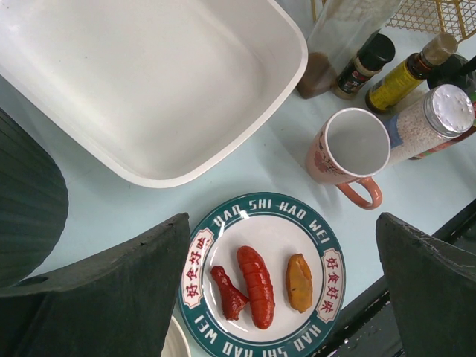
Direction to move the gripper sideways, toward the red sausage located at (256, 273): left.
Vertical direction of the spice jar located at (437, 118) from the red sausage in the frame: up
Moving the green-rimmed plate located at (264, 221) over to the spice jar requires a horizontal shift in the frame to the right.
The way the green-rimmed plate located at (264, 221) must go, vertically in the frame, to land at the spice jar is up.
